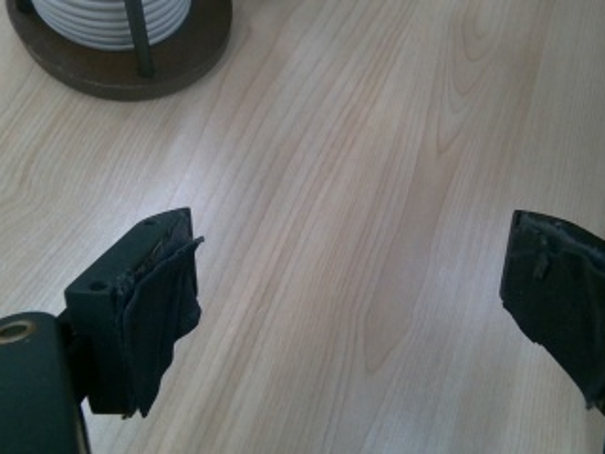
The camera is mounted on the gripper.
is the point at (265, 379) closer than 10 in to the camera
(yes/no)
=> yes
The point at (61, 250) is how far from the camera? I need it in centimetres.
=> It's roughly 17.8 cm from the lens.
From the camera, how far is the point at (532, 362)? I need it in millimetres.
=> Depth: 206 mm.
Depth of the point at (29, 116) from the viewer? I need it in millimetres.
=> About 193 mm from the camera.
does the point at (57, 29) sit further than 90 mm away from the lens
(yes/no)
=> yes
